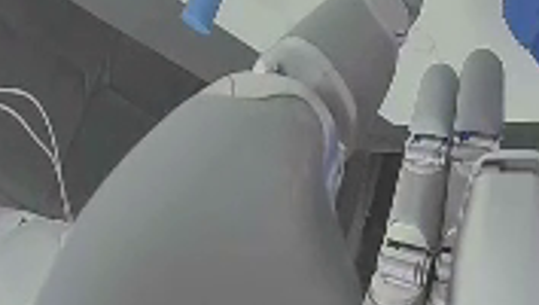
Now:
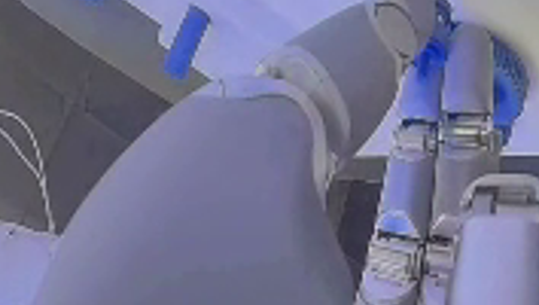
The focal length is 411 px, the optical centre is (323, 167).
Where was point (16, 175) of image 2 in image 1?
[30, 158]
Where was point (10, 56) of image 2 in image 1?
[29, 36]
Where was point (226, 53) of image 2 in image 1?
[257, 2]
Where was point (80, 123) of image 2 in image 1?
[103, 101]
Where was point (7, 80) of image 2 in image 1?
[26, 61]
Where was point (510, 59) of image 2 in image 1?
out of view
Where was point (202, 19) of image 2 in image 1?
out of view
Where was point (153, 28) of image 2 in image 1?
out of view
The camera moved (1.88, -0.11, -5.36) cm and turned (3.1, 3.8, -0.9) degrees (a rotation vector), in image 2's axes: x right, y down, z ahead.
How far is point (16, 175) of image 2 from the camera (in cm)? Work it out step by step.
In image 1: (30, 158)
Lens distortion: too large to triangulate
Depth: about 102.3 cm
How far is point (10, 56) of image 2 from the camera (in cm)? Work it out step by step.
In image 1: (29, 36)
Lens distortion: too large to triangulate
Depth: about 104.1 cm
